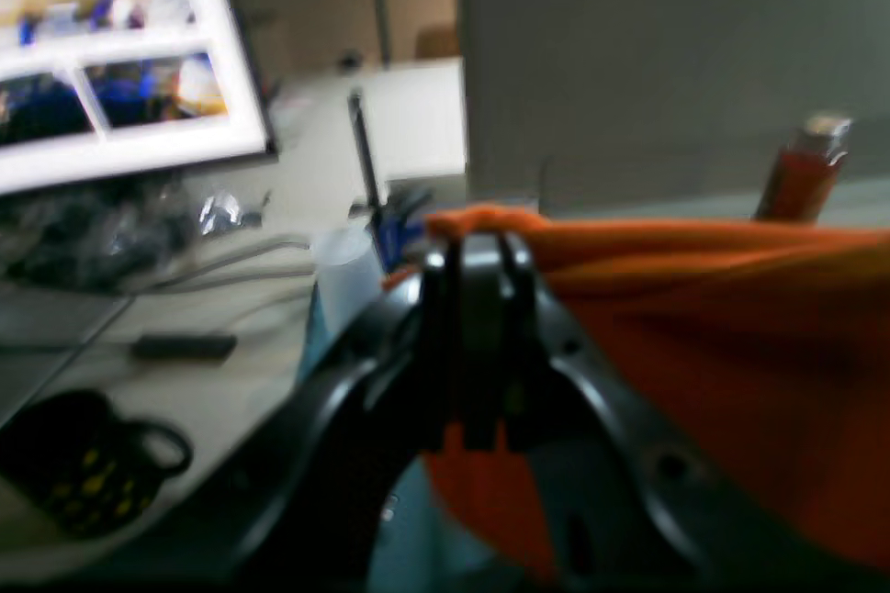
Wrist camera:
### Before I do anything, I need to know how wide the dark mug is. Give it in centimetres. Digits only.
9

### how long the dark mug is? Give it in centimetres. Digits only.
13

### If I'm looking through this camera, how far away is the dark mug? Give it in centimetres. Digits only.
37

